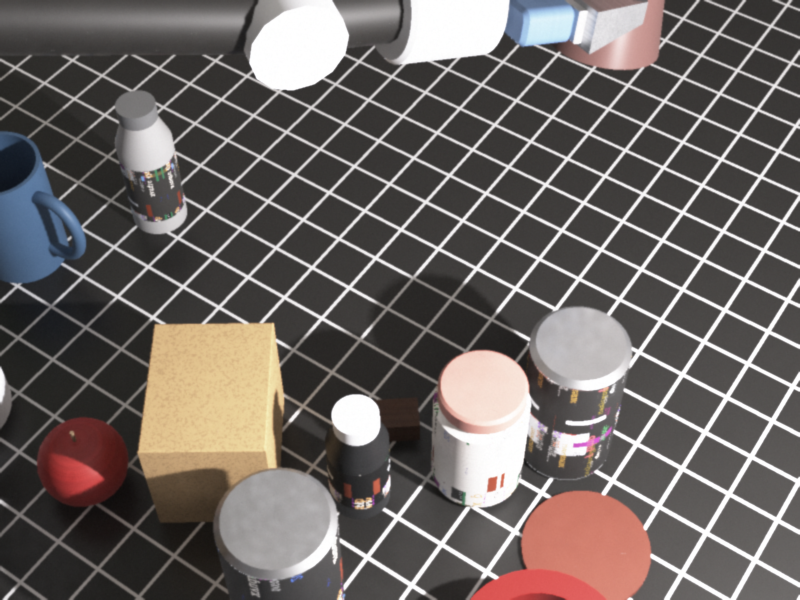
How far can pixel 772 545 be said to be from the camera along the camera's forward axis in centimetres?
87.0

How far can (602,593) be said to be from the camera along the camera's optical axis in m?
0.845

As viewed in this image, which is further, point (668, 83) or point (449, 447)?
point (668, 83)

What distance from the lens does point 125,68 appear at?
116.1 cm

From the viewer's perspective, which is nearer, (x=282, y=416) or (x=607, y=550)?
(x=607, y=550)

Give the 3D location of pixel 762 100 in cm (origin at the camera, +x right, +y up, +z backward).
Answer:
(32.0, 17.6, -113.2)

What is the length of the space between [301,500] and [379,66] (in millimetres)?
515

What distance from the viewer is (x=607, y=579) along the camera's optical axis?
0.851 meters

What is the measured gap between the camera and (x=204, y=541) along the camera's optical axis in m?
0.873

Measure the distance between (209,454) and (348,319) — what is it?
0.212m

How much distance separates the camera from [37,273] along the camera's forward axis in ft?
3.303

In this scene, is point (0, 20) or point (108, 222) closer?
point (0, 20)

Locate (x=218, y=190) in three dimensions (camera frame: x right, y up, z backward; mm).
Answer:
(-151, 91, -1069)

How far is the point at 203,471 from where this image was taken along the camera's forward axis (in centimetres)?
82.7

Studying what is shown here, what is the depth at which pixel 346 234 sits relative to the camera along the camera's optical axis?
104.0 centimetres

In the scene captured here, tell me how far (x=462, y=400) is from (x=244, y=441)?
5.52 inches

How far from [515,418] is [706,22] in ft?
1.809
